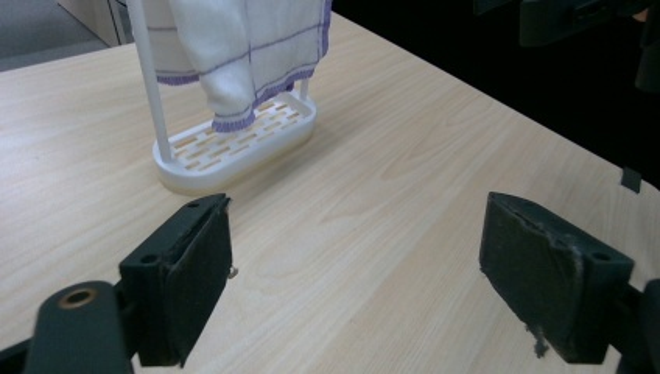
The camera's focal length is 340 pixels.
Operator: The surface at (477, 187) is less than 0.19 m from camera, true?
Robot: no
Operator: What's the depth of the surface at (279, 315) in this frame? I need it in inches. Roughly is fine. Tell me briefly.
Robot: The range from the camera to the surface at (279, 315) is 9 in.
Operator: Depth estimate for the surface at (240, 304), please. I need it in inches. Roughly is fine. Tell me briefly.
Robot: Along the camera's viewing axis, the surface at (240, 304) is 9 in out.
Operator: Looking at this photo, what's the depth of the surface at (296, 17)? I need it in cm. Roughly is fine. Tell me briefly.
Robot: The estimated depth of the surface at (296, 17) from the camera is 25 cm.
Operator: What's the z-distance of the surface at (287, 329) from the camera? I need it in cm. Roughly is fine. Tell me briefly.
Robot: The distance from the camera to the surface at (287, 329) is 22 cm.
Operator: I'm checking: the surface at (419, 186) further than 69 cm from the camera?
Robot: no
